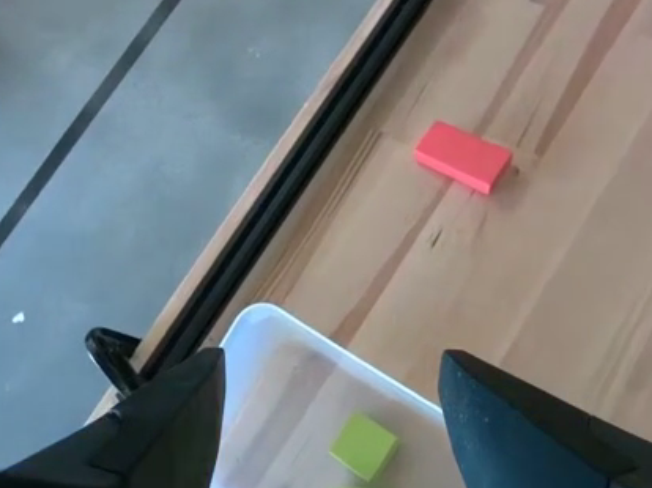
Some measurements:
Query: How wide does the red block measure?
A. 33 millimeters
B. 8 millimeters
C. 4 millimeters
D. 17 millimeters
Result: A
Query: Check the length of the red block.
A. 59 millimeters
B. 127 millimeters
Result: A
